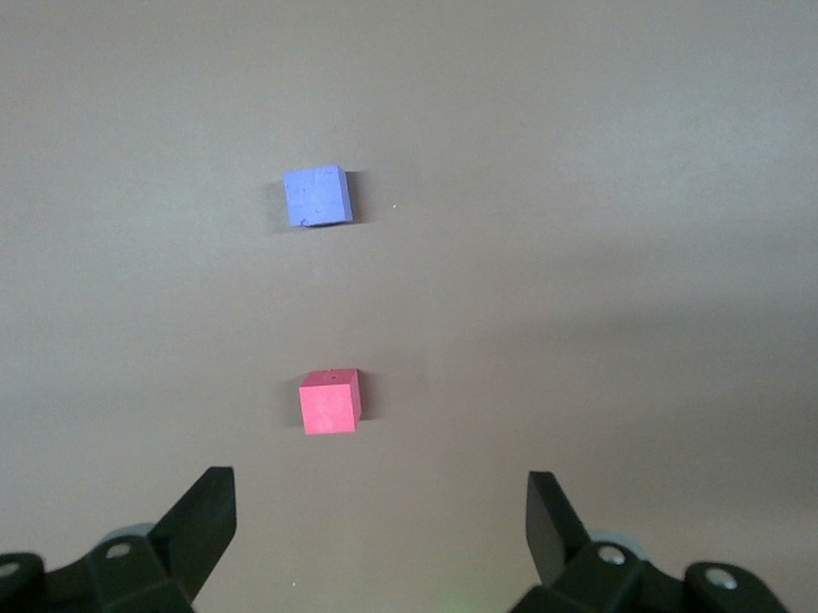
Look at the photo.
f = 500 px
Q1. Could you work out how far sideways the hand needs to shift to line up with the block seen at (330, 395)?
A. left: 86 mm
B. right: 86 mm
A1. A

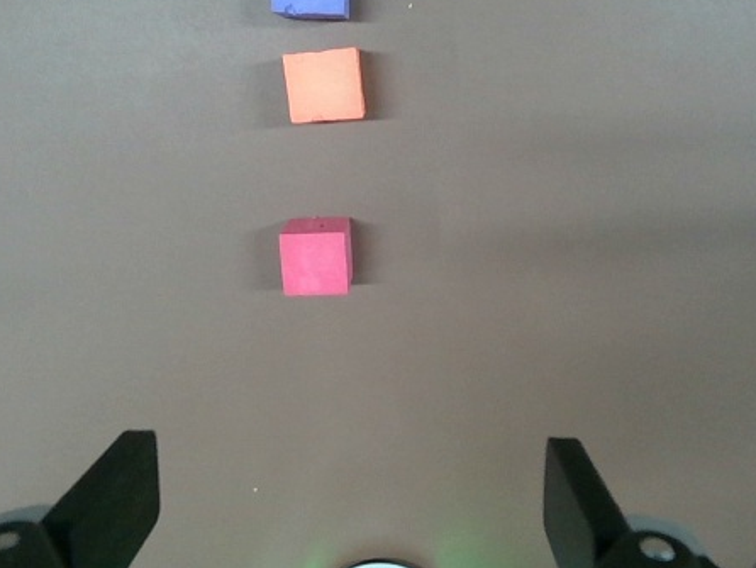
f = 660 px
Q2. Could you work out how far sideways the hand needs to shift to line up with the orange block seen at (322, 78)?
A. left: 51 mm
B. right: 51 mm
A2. A

